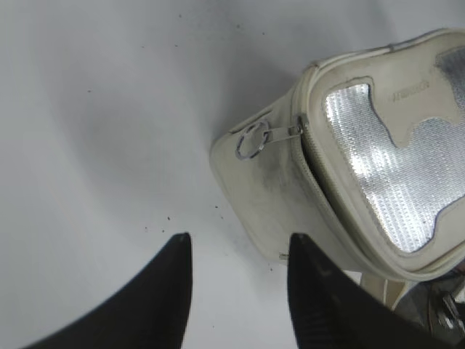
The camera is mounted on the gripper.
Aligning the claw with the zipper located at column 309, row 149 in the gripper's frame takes 41 mm to the right and 6 mm up.
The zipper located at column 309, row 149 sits 205 mm from the camera.
